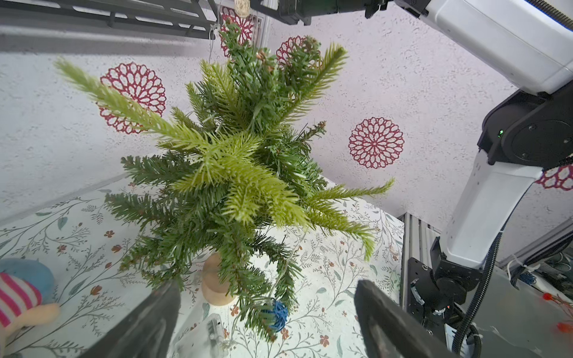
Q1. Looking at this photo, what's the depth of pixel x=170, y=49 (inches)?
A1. 20.4in

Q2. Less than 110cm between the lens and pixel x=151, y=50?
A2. yes

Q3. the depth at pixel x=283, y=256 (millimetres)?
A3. 243mm

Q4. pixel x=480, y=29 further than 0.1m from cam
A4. yes

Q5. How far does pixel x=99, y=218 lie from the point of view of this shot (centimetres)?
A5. 43.1cm

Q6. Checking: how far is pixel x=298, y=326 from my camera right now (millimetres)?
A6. 361mm

